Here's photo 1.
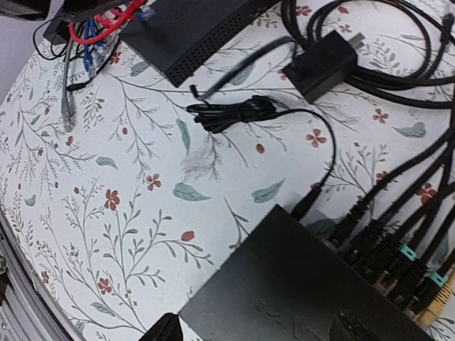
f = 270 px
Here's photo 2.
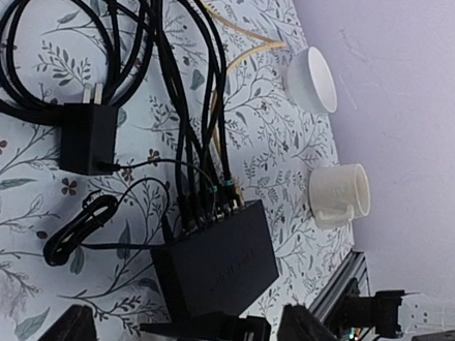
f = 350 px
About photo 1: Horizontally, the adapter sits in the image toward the right.
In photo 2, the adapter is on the left.
